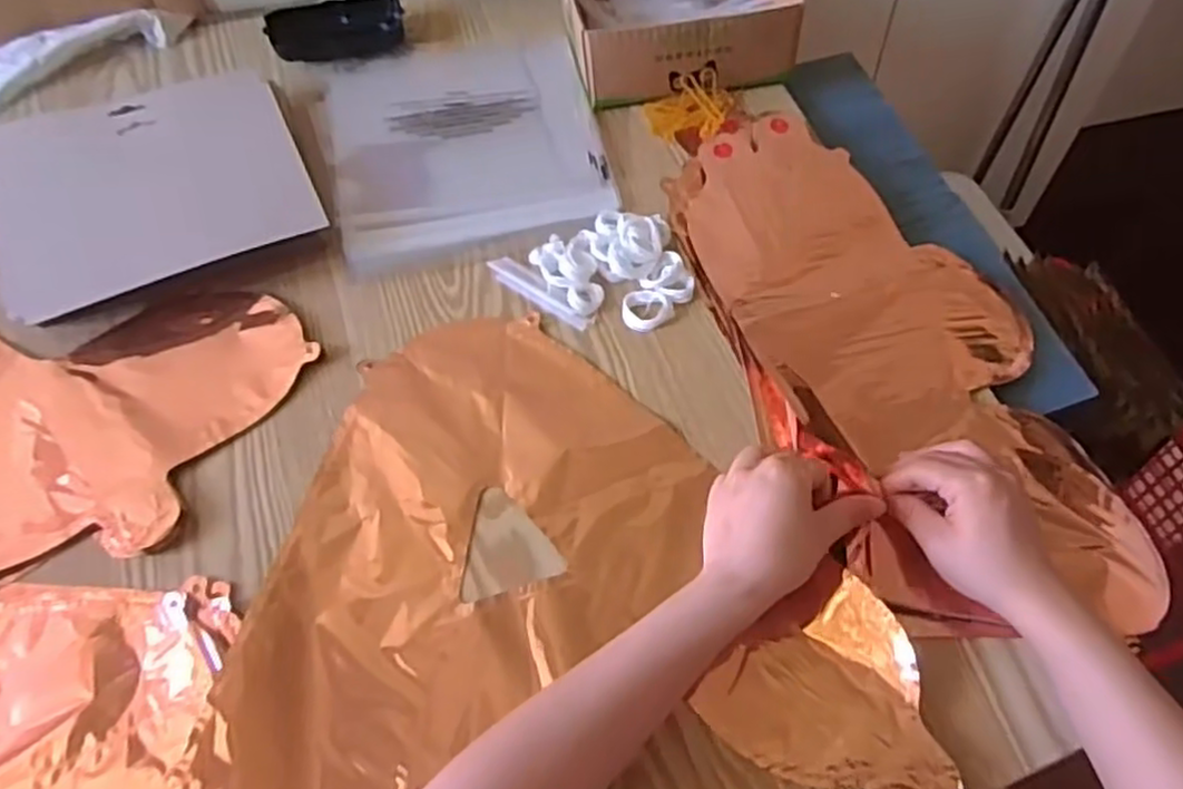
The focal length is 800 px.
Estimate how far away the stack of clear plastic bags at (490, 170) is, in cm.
64.9
